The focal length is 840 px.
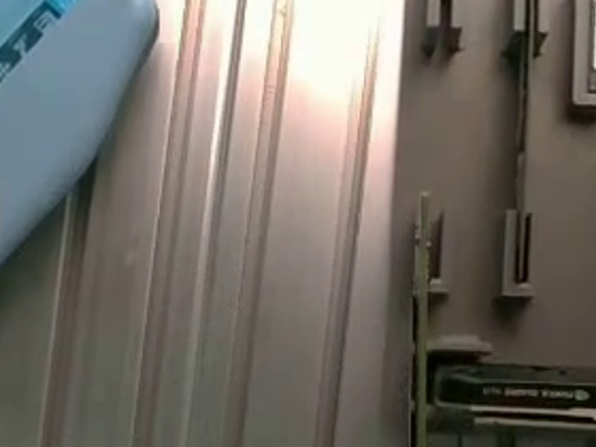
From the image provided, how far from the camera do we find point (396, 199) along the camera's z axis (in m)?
0.369

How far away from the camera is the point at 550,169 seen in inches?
14.24

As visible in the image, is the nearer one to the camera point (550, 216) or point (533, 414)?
point (533, 414)

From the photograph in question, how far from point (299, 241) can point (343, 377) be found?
6.3cm

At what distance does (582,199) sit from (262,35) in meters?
0.159

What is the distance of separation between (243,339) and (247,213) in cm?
5.5

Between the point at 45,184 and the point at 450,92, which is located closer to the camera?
the point at 45,184

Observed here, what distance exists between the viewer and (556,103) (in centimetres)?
36.6

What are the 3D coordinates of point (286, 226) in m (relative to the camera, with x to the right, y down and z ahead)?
(-0.005, 0.002, 0.374)

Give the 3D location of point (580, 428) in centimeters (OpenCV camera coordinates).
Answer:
(9.7, 7.1, 27.6)

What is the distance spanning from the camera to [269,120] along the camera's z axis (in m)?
0.383

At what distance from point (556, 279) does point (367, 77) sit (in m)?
0.123

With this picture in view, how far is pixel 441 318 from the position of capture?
13.91 inches

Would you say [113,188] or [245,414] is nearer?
[245,414]

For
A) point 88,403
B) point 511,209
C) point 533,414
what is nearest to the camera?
point 533,414

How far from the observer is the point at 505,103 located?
1.210ft

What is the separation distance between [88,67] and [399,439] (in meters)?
0.200

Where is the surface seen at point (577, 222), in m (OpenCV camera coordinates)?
(0.122, -0.001, 0.357)

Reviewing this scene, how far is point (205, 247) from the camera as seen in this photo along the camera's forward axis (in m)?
0.376

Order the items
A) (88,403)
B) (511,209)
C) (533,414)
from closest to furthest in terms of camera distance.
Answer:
(533,414) → (511,209) → (88,403)

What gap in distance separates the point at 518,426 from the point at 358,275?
0.111 metres

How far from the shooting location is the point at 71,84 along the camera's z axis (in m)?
0.352

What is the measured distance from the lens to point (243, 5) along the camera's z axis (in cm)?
39.4
